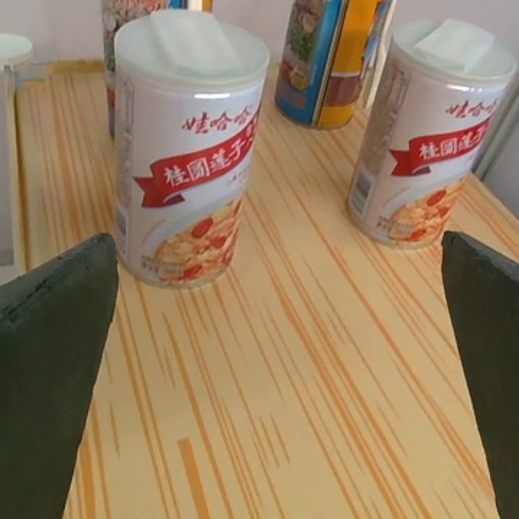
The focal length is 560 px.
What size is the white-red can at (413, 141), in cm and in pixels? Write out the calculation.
True size: about 13.3 cm
Opposite edges: (371, 236), (466, 24)
Size in pixels = sqrt((466 - 371)^2 + (236 - 24)^2) = 232 px
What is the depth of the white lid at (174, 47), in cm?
23.5
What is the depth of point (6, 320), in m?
0.090
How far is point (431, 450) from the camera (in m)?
0.238
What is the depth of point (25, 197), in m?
0.312
